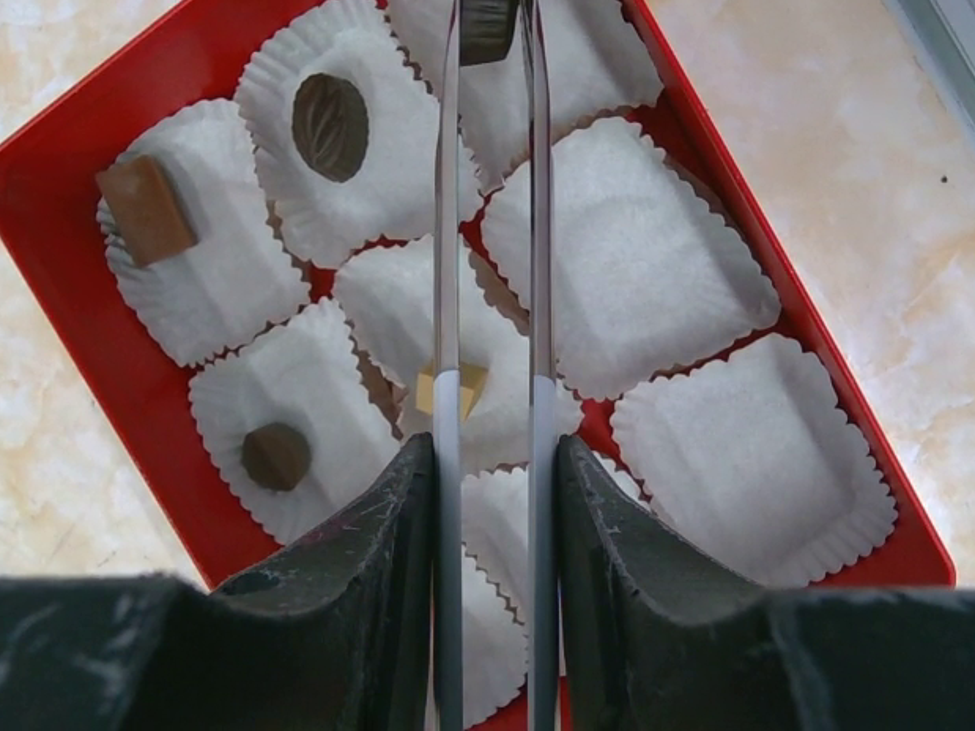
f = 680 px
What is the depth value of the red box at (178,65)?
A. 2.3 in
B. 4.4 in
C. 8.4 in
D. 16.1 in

C

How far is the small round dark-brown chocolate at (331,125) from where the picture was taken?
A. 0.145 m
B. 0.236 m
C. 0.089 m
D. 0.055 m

B

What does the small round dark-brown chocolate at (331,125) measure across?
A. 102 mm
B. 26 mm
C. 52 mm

B

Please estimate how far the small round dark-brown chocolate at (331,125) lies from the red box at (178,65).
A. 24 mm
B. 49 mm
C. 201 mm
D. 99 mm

B

